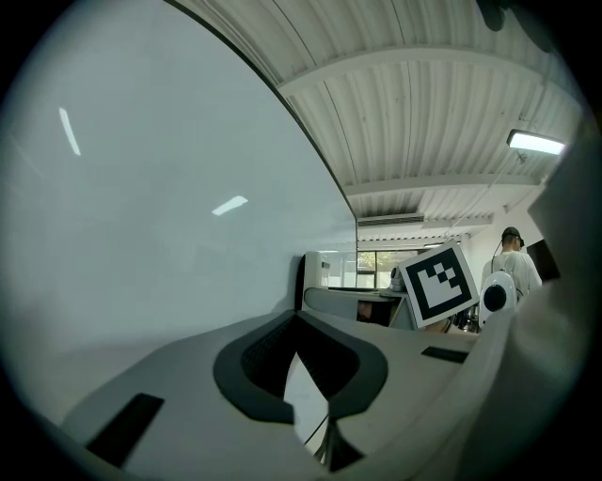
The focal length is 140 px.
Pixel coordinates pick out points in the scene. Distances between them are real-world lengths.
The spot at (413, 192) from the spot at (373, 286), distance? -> about 3.81 m
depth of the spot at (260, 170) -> about 0.19 m
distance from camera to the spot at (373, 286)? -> about 4.73 m
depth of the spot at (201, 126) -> about 0.11 m
